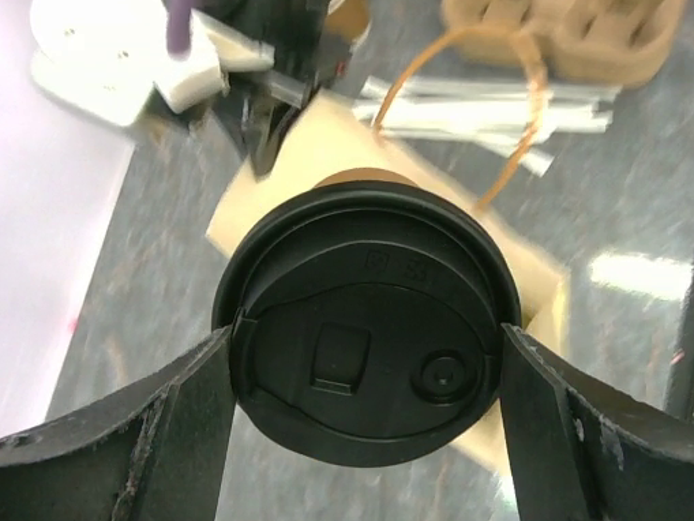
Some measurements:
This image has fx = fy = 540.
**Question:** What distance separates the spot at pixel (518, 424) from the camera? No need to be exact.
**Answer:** The spot at pixel (518, 424) sits about 12 cm away.

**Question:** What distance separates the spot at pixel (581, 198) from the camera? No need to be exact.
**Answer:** The spot at pixel (581, 198) sits about 53 cm away.

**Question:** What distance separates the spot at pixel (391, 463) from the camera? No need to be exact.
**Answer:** The spot at pixel (391, 463) sits about 15 cm away.

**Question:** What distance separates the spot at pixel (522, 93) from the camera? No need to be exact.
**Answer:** The spot at pixel (522, 93) sits about 57 cm away.

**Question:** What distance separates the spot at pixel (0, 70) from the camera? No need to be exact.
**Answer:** The spot at pixel (0, 70) sits about 60 cm away.

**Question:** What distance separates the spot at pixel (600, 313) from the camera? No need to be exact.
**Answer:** The spot at pixel (600, 313) sits about 50 cm away.

